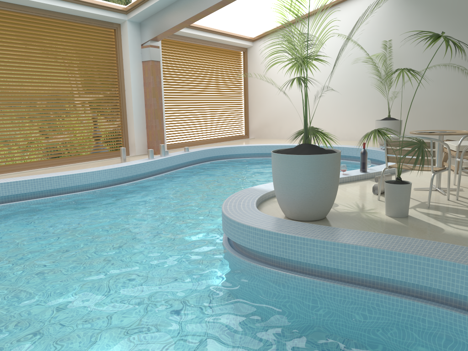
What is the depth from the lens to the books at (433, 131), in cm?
485.5
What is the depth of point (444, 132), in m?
4.79
